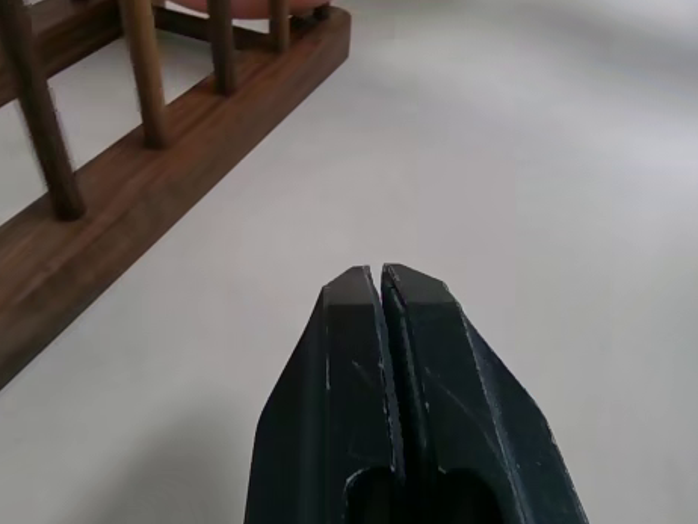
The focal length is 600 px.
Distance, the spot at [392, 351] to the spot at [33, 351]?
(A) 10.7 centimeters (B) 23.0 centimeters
(A)

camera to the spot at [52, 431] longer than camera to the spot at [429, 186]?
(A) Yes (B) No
(B)

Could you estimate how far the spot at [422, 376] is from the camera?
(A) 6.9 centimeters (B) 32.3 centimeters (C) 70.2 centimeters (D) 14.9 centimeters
(A)

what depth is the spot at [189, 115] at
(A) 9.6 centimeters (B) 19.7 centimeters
(B)

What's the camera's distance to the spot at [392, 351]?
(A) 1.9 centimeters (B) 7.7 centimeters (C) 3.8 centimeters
(B)

